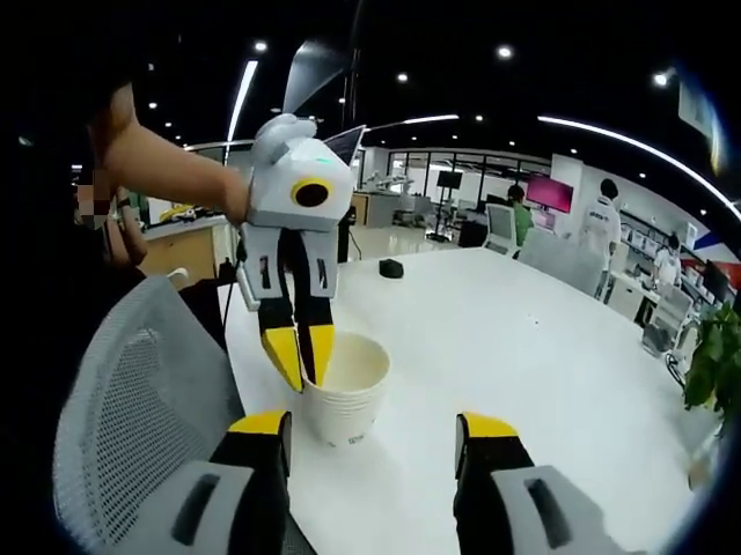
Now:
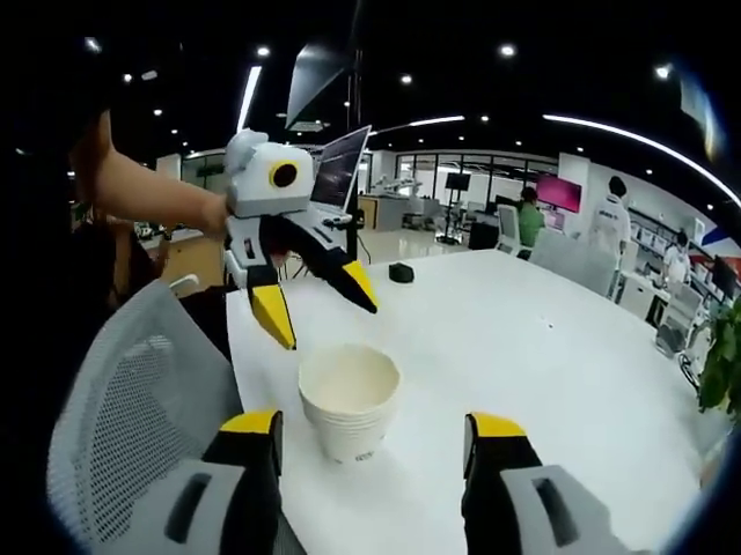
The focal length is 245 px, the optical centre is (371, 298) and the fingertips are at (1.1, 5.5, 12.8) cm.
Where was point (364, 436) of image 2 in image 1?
[356, 417]
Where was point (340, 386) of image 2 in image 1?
[336, 370]
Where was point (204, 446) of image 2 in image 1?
[206, 440]
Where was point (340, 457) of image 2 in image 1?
[334, 439]
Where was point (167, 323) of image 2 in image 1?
[167, 315]
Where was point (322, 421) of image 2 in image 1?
[318, 400]
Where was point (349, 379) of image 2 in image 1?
[343, 363]
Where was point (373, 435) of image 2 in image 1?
[365, 417]
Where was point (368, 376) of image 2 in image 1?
[361, 360]
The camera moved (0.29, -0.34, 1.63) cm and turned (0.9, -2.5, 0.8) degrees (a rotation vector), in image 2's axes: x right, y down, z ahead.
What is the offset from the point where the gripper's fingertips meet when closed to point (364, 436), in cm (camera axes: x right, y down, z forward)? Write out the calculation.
Same point in image 1: (356, 417)
Lens distortion: too large to triangulate
Estimated depth: about 15.9 cm
Right of the camera: about -0.5 cm
Down from the camera: about 10.1 cm
From the fingertips = (right, down, depth) - fingertips = (-0.5, 10.1, 15.9) - (1.1, 5.5, 12.8) = (-1.6, 4.6, 3.1) cm
If I closed now, would that point be between the fingertips? no
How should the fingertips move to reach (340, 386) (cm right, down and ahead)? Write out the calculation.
Same point in image 1: (336, 370)
Lens distortion: too large to triangulate
Estimated depth: about 17.8 cm
Right of the camera: about -2.3 cm
Down from the camera: about 6.8 cm
From the fingertips = (right, down, depth) - fingertips = (-2.3, 6.8, 17.8) - (1.1, 5.5, 12.8) = (-3.4, 1.3, 5.0) cm
If I closed now, would that point be between the fingertips? no
